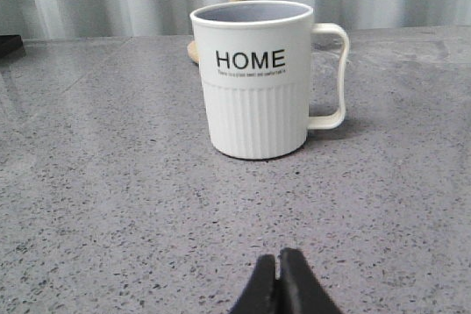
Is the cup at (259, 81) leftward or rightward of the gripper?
Left, that's it.

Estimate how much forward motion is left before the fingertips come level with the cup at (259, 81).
179 millimeters more.

